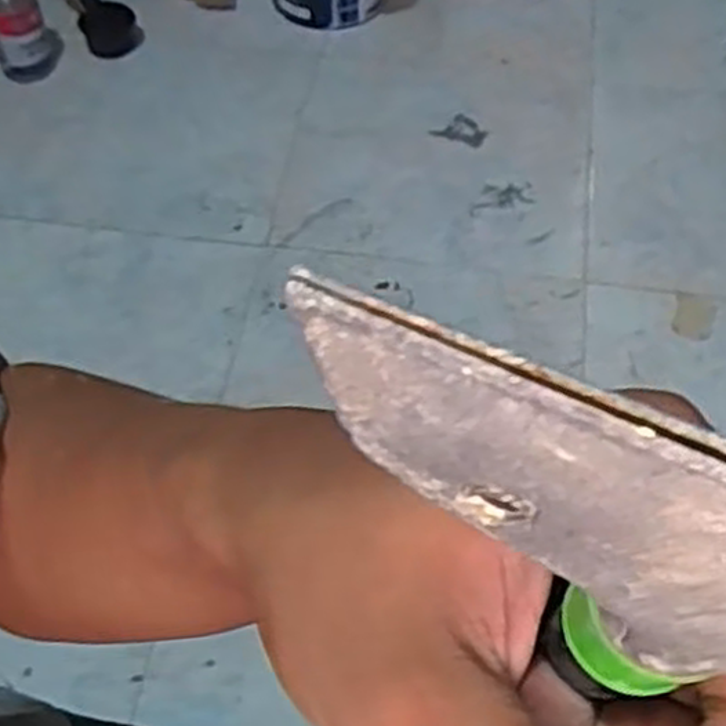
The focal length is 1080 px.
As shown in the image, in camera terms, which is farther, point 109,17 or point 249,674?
point 109,17

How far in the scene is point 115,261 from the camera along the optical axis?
1.34 m

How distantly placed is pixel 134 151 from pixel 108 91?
129 millimetres

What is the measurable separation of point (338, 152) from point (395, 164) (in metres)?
0.07

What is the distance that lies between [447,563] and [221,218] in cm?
119.1

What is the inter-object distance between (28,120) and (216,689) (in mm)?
841

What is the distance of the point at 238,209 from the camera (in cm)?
134.2

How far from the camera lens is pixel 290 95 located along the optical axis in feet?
4.75

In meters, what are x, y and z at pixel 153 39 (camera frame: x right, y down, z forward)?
(-0.299, -0.462, 1.556)

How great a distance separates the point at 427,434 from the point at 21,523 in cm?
28.0

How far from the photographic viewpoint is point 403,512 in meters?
0.19

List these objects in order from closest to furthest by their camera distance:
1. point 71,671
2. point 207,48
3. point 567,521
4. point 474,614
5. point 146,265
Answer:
point 567,521 < point 474,614 < point 71,671 < point 146,265 < point 207,48

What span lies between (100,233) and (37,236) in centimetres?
7.5

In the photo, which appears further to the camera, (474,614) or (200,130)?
(200,130)

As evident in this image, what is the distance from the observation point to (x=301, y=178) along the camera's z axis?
135.7 centimetres

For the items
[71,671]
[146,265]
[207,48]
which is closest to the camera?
[71,671]

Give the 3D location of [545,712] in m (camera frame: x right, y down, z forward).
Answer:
(0.032, 0.061, 0.187)

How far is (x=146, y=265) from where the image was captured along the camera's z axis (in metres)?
1.33

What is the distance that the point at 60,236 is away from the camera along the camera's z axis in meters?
1.33

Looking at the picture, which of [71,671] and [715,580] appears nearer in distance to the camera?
[715,580]

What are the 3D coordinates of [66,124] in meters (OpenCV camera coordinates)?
(-0.394, -0.316, 1.442)

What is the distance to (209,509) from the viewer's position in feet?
0.77

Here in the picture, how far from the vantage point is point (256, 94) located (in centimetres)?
146.4
